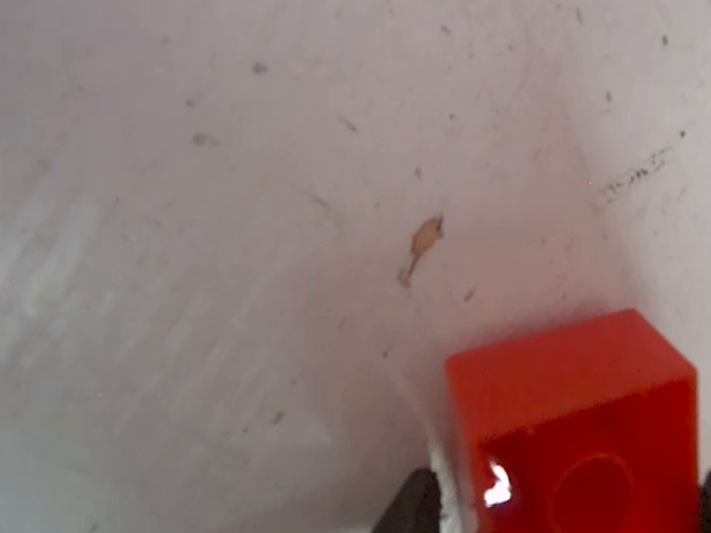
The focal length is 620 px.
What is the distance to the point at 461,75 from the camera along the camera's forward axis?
3.41 inches

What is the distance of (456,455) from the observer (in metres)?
0.11

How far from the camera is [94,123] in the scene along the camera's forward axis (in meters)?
0.09

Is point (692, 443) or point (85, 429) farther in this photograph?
point (85, 429)

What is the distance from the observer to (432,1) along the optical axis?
83 mm

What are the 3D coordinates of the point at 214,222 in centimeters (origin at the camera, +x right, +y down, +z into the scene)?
(-1.7, -0.6, 9.3)

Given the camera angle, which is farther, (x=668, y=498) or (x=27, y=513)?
(x=27, y=513)

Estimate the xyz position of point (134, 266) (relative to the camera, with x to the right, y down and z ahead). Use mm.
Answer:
(-26, -1, 94)

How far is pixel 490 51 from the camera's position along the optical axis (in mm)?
86

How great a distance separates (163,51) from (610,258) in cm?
6.9

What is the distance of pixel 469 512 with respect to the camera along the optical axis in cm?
11.0

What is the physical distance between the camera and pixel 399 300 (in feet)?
0.32

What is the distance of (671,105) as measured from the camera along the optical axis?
0.09m

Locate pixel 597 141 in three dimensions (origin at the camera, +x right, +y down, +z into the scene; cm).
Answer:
(3.7, -1.8, 9.0)

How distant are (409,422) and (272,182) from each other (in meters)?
0.04

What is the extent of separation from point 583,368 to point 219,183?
54 mm

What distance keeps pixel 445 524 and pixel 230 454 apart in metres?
0.04

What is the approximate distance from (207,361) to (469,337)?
0.04 meters

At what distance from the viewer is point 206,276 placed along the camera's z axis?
95mm
